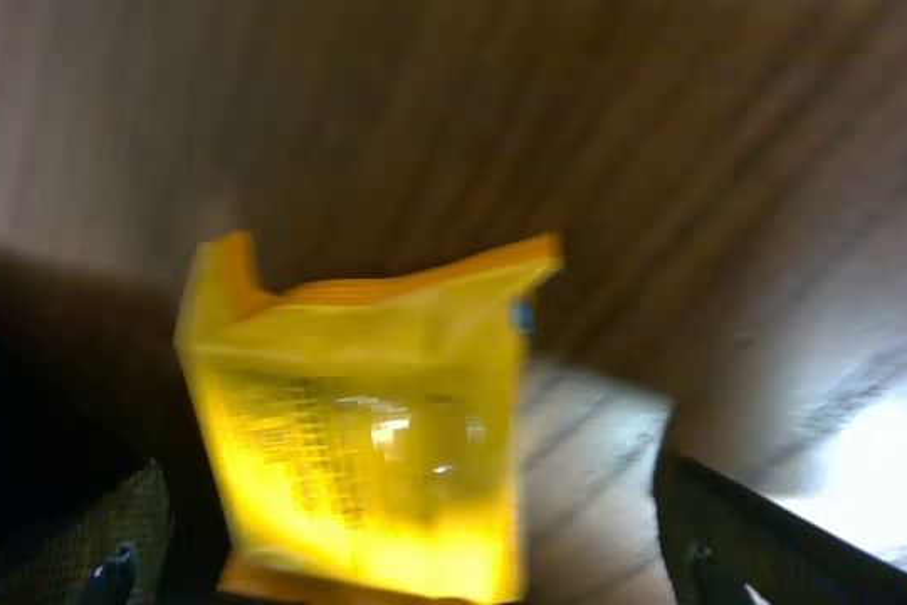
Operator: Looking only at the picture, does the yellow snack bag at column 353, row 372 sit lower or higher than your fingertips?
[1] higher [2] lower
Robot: 1
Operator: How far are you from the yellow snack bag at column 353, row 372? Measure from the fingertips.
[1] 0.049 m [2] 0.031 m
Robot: 2
